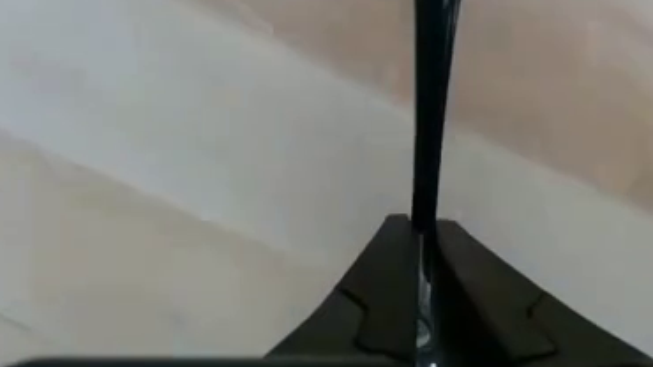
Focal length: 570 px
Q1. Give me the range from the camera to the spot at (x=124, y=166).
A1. That's 13.6 cm.

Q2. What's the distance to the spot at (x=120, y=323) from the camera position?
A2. Approximately 14.6 cm.

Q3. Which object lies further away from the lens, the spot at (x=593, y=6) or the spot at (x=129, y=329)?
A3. It would be the spot at (x=129, y=329).

